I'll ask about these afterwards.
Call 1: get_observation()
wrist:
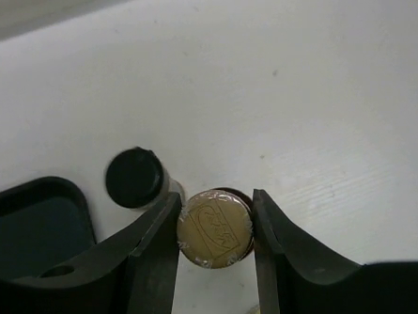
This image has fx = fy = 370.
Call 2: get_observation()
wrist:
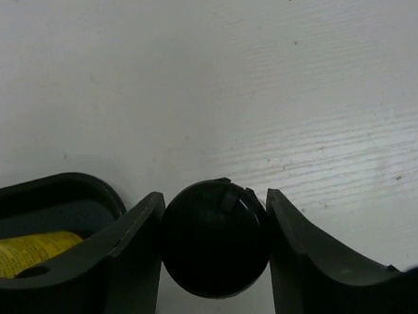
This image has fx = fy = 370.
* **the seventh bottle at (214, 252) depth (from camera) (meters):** 0.120
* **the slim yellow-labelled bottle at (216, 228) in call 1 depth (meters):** 0.124
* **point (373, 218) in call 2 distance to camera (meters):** 0.218
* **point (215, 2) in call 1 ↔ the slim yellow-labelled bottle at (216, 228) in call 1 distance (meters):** 0.343
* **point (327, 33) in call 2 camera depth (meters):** 0.240
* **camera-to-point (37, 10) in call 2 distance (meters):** 0.280
